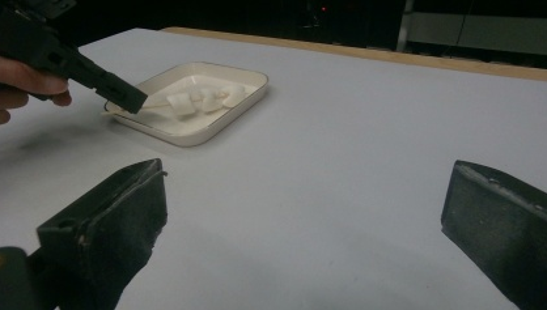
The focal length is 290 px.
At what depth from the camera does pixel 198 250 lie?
0.183 m

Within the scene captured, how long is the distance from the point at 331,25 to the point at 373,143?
5.732ft

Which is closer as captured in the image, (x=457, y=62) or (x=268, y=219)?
(x=268, y=219)

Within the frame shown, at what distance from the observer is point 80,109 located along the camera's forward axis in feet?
1.159

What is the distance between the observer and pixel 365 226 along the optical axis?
18.7cm

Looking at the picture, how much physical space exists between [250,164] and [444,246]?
0.152 meters

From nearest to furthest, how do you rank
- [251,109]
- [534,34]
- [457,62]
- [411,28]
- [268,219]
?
1. [268,219]
2. [251,109]
3. [457,62]
4. [534,34]
5. [411,28]

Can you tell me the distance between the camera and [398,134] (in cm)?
26.4

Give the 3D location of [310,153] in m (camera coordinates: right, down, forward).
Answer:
(0.033, -0.001, 0.251)

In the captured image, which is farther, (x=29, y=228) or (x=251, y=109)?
(x=251, y=109)

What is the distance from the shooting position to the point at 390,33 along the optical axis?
158.5 centimetres

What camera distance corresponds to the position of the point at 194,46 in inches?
20.43

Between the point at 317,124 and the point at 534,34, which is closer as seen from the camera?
the point at 317,124

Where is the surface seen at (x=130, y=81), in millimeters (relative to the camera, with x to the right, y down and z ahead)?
(-208, -107, 412)

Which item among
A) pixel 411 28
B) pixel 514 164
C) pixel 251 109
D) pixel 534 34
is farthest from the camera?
pixel 411 28

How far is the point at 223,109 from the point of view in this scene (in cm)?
32.2

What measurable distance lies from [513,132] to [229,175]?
254 millimetres

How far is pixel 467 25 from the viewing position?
1.384 meters

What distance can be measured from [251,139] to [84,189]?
0.489 ft

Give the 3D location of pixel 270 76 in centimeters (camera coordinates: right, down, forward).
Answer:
(-0.4, -10.7, 38.6)

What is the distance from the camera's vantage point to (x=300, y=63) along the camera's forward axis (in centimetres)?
41.7

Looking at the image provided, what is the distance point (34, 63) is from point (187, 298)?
21.7 cm

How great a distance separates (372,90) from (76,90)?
0.399 metres
